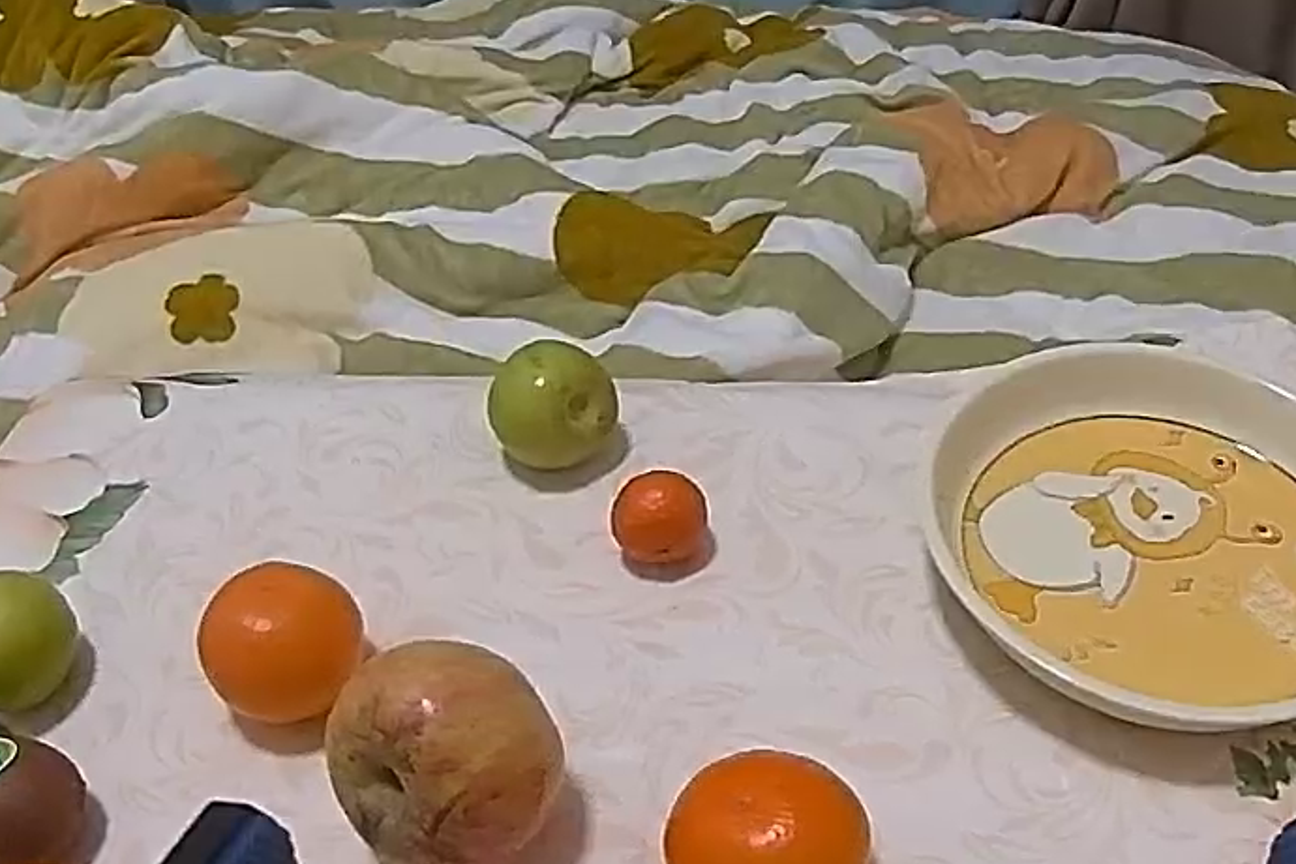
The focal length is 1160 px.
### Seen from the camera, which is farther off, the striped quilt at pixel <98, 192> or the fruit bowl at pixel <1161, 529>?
The striped quilt

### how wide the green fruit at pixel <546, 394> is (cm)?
~5.3 cm

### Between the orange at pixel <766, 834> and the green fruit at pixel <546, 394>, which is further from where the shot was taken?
The green fruit

